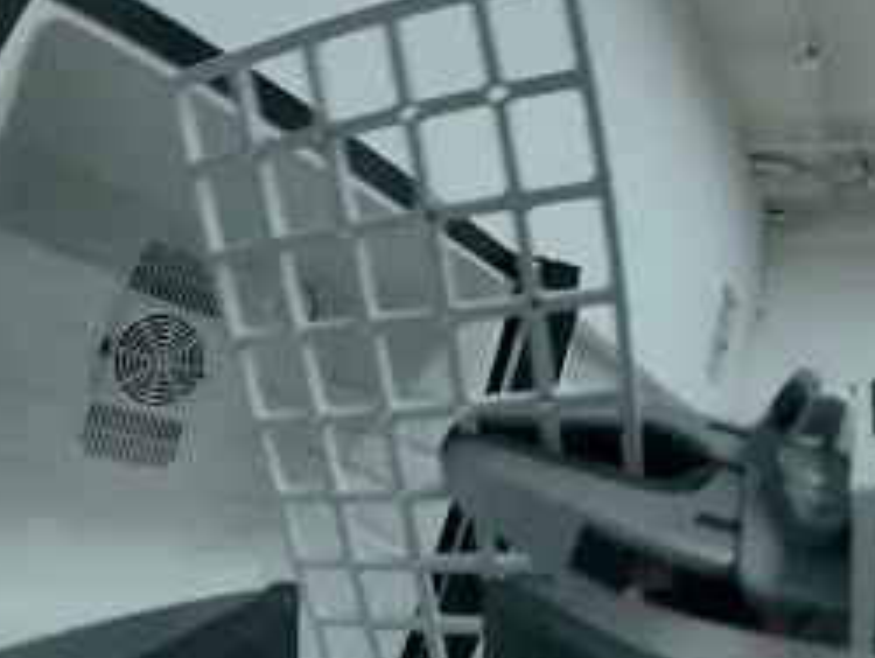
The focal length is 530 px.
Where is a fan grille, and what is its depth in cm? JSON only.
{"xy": [155, 365], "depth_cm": 44.5}
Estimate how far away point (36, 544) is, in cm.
38.4
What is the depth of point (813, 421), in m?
0.139
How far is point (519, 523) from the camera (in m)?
0.165
